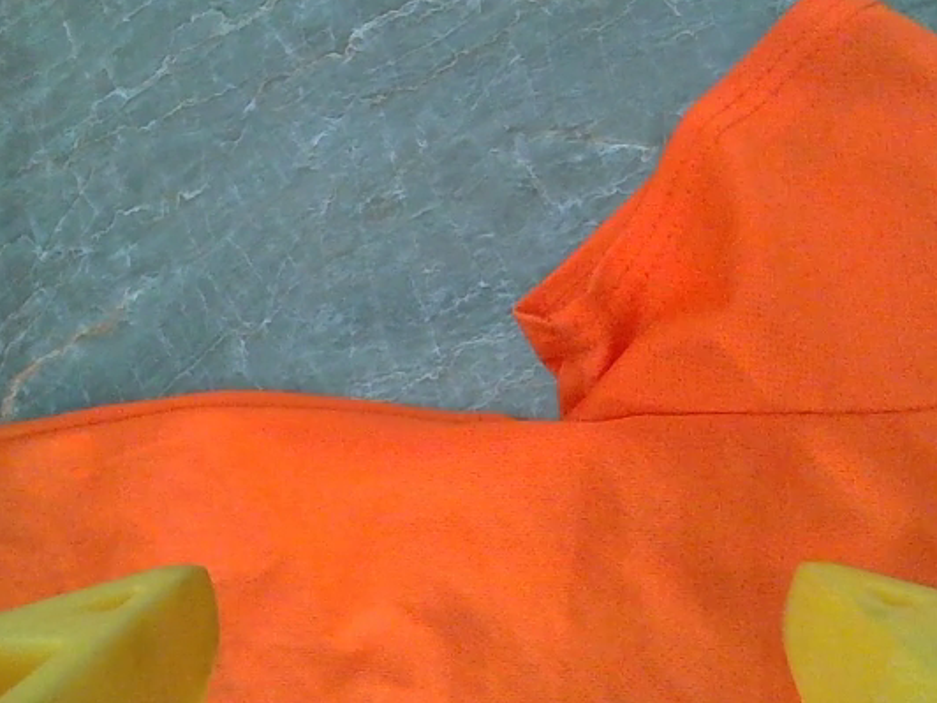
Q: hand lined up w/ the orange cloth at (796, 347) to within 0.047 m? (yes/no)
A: no
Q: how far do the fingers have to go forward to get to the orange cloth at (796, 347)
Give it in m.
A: about 0.101 m
